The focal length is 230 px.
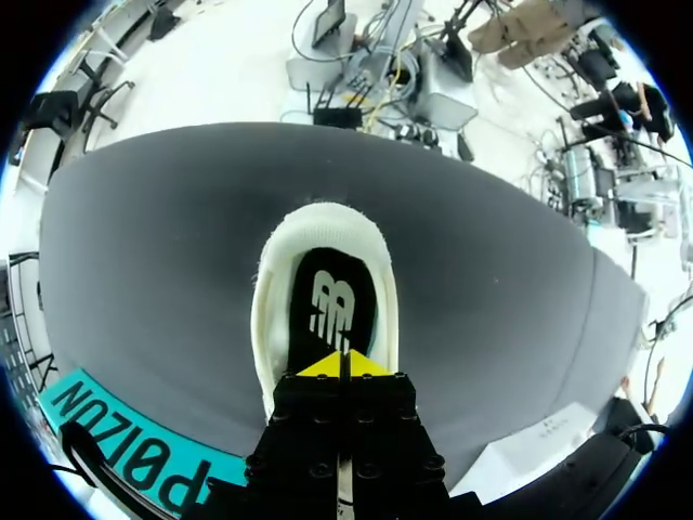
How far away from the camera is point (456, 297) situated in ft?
0.680

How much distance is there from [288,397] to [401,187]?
18.3 centimetres

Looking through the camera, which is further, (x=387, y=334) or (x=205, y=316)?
(x=205, y=316)

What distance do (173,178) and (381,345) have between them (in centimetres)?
24.1

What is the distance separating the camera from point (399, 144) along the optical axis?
191mm

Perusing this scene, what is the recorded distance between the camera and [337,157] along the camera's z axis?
7.33 inches

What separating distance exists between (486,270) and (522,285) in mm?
69

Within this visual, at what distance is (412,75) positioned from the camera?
0.655 metres

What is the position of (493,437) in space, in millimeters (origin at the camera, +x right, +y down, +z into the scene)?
(245, 288, 243)

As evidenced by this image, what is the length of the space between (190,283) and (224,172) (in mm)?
109

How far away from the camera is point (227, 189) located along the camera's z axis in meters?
0.178

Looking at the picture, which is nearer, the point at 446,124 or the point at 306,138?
the point at 306,138

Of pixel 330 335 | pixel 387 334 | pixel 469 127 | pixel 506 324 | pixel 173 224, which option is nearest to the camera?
pixel 387 334

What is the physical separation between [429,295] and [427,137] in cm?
84.9

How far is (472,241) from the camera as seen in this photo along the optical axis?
0.672ft

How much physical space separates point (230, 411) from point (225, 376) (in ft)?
0.166

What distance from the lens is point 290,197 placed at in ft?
0.606

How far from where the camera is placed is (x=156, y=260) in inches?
6.83

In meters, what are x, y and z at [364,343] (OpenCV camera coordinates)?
(0.011, 0.051, 0.142)

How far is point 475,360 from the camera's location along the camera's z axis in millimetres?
218

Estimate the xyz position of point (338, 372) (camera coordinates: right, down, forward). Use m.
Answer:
(-0.004, 0.046, 0.092)

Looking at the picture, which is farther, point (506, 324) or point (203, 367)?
point (506, 324)

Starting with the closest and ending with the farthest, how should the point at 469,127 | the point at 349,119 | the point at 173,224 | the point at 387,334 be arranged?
the point at 387,334, the point at 173,224, the point at 349,119, the point at 469,127
